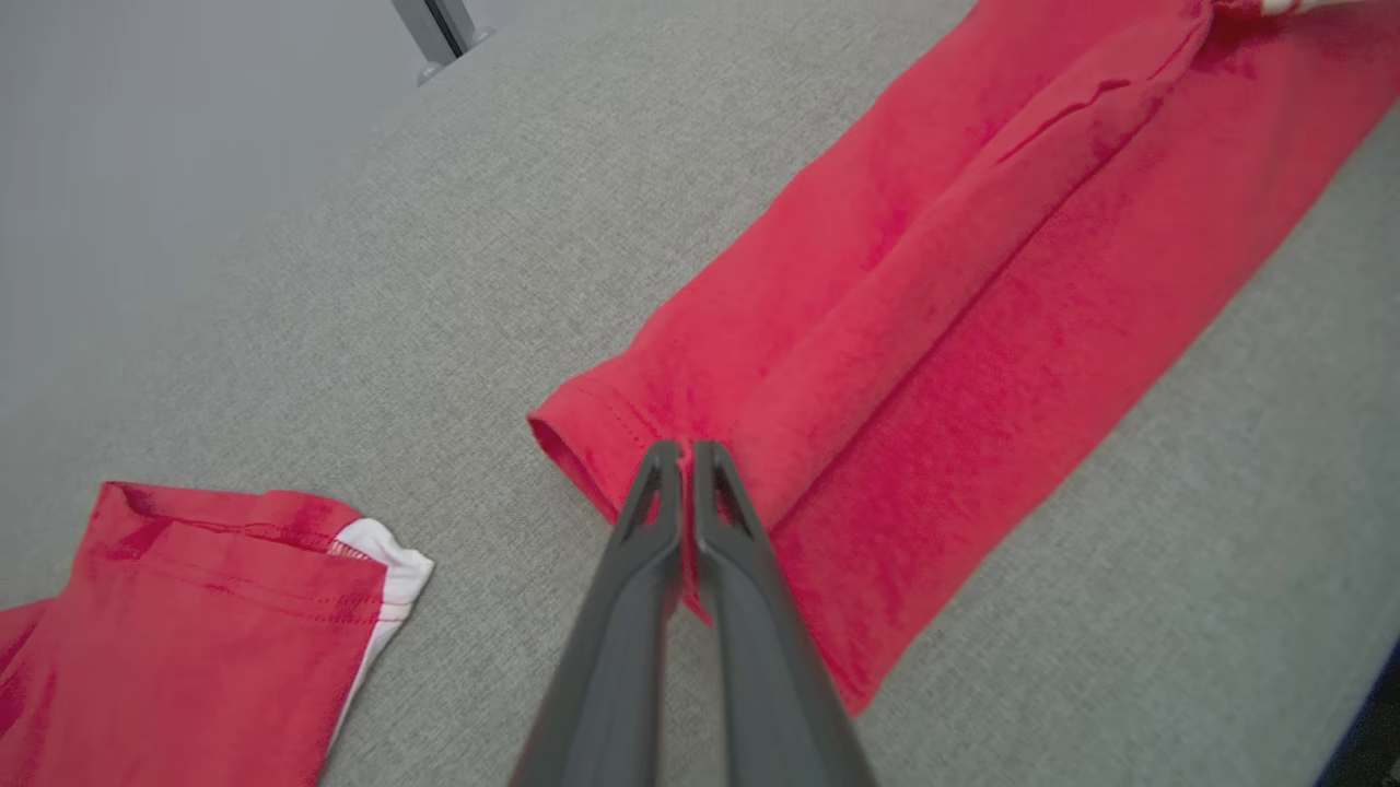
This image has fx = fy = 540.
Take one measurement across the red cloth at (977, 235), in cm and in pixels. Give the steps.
Actual size ≈ 12.7 cm
Opposite edges: (854, 125), (1147, 388)
Size in pixels = √((1147 − 854)² + (388 − 125)²) = 394 px
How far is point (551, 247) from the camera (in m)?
0.207
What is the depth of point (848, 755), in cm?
5.2
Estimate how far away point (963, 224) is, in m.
0.152
